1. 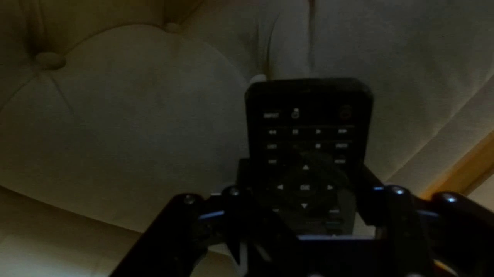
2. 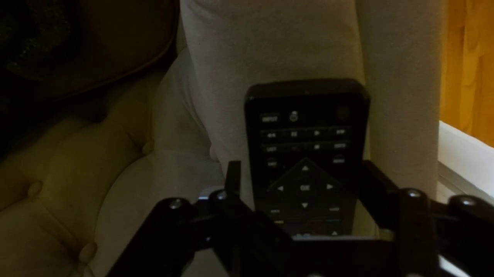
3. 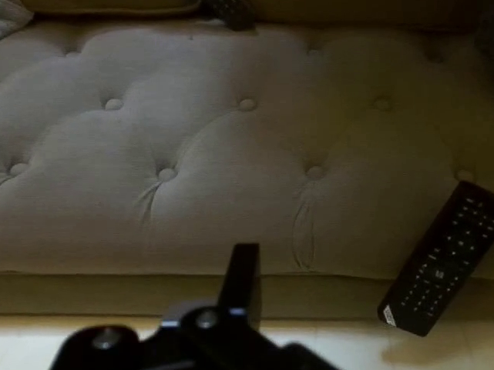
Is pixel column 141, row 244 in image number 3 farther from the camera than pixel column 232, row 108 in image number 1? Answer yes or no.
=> Yes.
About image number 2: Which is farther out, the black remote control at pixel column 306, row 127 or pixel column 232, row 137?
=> pixel column 232, row 137
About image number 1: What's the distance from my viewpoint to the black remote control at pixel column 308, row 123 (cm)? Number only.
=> 13.6
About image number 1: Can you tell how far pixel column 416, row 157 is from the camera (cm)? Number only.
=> 22.8
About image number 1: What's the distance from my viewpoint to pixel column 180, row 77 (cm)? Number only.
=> 22.5
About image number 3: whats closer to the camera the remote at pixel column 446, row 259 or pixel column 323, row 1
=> remote at pixel column 446, row 259
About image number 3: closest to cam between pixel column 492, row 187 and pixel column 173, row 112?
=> pixel column 492, row 187
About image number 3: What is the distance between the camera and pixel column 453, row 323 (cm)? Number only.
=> 59.2
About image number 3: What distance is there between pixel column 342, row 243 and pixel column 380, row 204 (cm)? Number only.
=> 5.5
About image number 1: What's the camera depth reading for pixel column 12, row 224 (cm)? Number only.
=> 23.7
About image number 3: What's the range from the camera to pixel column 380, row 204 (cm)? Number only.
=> 55.0
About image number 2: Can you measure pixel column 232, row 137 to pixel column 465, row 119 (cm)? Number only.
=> 121.2
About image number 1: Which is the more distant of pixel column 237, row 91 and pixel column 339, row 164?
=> pixel column 237, row 91
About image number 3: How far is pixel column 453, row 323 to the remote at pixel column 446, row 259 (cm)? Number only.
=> 12.5
